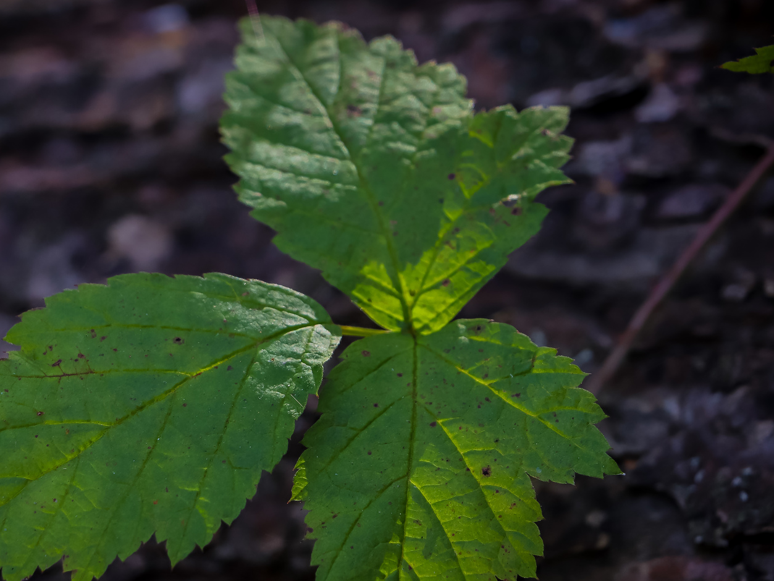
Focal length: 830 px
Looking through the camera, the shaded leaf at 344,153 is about 13 cm away.
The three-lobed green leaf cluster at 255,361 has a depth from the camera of 12 cm.
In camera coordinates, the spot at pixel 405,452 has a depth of 11 cm.
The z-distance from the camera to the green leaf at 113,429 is 11 cm.
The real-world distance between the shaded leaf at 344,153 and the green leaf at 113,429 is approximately 5 cm.
